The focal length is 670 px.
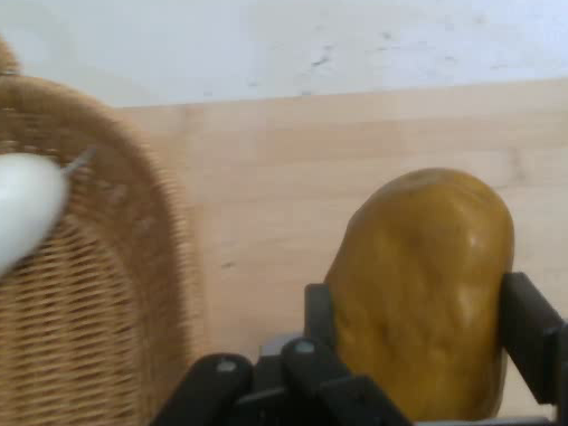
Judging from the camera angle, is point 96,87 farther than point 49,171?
Yes

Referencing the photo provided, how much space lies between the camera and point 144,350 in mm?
345

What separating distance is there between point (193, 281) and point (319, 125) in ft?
0.463

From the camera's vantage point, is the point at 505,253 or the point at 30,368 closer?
the point at 505,253

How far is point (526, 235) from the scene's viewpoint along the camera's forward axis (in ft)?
1.178

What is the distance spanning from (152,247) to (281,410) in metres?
0.216

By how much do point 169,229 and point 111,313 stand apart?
73 mm

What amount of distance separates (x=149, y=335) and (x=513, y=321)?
22.2 cm

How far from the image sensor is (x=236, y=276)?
0.361m

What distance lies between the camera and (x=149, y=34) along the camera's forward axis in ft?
1.417

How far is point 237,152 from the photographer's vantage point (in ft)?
1.285

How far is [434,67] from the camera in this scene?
1.334 feet

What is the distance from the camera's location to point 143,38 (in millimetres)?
431

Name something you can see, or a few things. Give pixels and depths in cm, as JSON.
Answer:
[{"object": "potato", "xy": [422, 292], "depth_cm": 16.8}, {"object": "board", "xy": [293, 204], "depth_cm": 37.6}, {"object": "basket", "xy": [71, 315], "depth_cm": 35.9}]

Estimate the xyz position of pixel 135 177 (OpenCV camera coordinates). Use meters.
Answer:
(-0.073, -0.018, 0.336)

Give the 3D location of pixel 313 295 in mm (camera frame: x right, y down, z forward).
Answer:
(8, 21, 174)

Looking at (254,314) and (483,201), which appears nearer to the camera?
(483,201)

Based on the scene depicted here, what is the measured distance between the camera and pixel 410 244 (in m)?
0.174
